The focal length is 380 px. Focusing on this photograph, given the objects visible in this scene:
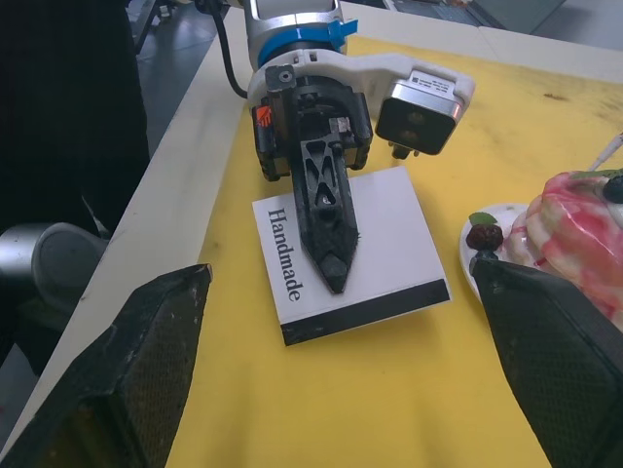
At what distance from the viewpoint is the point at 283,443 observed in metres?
0.15

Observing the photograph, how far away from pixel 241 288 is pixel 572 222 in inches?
6.60

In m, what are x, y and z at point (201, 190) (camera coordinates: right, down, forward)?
(-0.075, -0.026, 0.254)

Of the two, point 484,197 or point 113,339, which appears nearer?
point 113,339

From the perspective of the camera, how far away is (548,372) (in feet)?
0.23

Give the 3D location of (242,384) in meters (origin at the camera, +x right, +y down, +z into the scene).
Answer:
(-0.031, 0.069, 0.168)

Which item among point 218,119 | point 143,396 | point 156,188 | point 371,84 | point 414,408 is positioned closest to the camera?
point 143,396

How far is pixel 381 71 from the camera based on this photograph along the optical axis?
19.8 cm

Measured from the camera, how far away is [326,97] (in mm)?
190

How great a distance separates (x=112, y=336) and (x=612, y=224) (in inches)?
8.00

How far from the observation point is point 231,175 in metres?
0.26

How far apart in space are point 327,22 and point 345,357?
17.9 centimetres

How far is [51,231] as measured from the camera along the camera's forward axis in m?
0.30

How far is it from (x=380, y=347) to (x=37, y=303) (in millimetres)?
273

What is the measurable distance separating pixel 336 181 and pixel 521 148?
24.6 cm

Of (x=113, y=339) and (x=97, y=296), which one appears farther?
(x=97, y=296)

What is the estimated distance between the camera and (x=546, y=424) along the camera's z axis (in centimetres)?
7.2

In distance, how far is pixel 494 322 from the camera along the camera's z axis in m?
0.09

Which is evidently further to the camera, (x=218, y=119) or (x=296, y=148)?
(x=218, y=119)

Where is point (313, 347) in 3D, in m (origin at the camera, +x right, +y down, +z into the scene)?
(0.000, 0.057, 0.183)

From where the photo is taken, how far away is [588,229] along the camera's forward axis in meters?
0.17

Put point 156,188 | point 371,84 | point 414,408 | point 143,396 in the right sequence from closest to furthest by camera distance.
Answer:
1. point 143,396
2. point 414,408
3. point 371,84
4. point 156,188

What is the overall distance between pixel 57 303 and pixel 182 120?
7.14 inches
